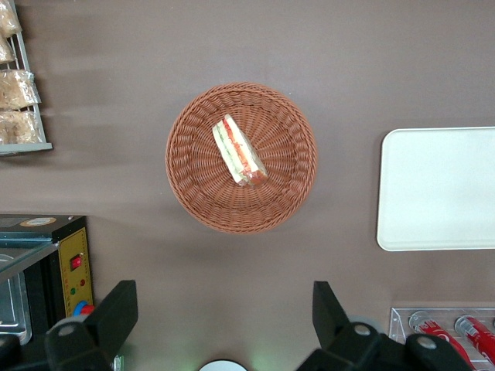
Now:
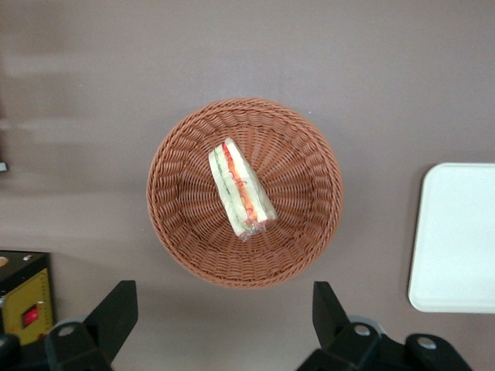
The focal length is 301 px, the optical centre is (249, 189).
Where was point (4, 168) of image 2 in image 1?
[50, 147]
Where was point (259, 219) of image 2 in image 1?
[252, 170]
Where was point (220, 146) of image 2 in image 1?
[220, 121]
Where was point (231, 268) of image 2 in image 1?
[233, 219]
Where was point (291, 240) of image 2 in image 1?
[280, 196]
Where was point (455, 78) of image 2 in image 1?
[401, 62]
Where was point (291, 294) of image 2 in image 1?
[282, 242]
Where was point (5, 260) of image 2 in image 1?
[54, 219]
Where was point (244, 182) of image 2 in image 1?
[240, 145]
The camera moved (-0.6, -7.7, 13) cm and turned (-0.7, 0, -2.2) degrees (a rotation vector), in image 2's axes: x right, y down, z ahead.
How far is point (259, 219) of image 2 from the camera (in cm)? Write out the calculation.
In image 1: (252, 170)
Lens distortion: small
With the camera's turn undone = (252, 170) rotated by (0.7, 0, 2.2) degrees = (253, 166)
Disparity in y = 166 - 219 = -53 px
Pixels from centre = 166 - 189 = -23 px
Depth = (focal length · move down - pixels from centre · move ahead) / disparity = (301 · (-7.7) - (-23) · 13) / (-53) = (-2317.7 - (-299)) / (-53) = -2018.7 / (-53) = 38.1 cm
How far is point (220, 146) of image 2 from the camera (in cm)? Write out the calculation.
In image 1: (220, 121)
Lens distortion: small
With the camera's turn undone = (220, 121) rotated by (0.7, 0, 2.2) degrees = (223, 116)
Disparity in y = 116 - 146 = -30 px
Pixels from centre = 116 - 189 = -73 px
Depth = (focal length · move down - pixels from centre · move ahead) / disparity = (301 · (-7.7) - (-73) · 13) / (-30) = (-2317.7 - (-949)) / (-30) = -1368.7 / (-30) = 45.6 cm
